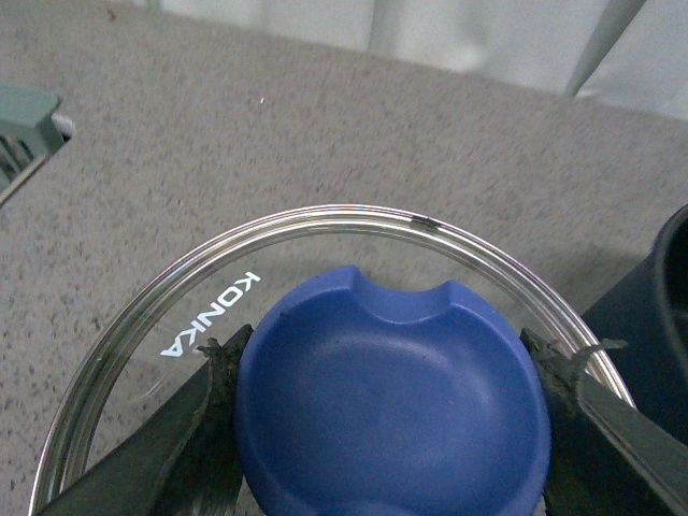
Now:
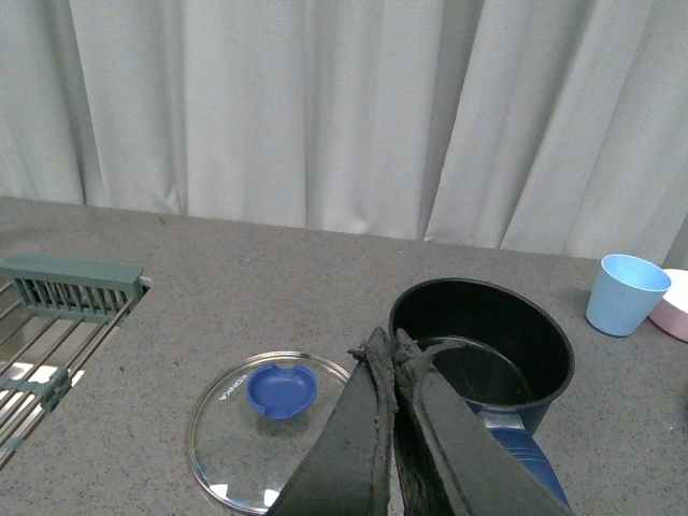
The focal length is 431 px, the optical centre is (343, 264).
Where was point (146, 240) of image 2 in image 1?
[77, 45]
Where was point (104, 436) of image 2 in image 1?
out of view
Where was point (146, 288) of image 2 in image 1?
[65, 139]
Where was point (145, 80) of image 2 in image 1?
out of view
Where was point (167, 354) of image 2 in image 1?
[77, 296]
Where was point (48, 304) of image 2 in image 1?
out of view
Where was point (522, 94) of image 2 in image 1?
out of view
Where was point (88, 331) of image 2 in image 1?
out of view
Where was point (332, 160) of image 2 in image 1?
out of view
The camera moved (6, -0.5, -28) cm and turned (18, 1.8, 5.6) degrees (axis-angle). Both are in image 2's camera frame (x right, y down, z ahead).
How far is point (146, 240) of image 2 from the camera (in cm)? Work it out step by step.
In image 1: (77, 45)
Lens distortion: small
With the camera's turn undone = (77, 45) rotated by (-18, -1.8, -5.6) degrees = (71, 218)
Shift in x = 71 − 146 = -75 px
Pixels from centre = 71 − 343 = -272 px
Depth = (focal length × move right − pixels from centre × move ahead) ÷ shift = (431 × 6 − (-272) × (-28)) ÷ (-75) = (2586 − 7616) ÷ (-75) = -5030 ÷ (-75) = 67.1 cm
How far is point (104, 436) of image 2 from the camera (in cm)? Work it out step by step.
In image 1: out of view, so can't triangulate
Depth by eye ≈ 38.4 cm
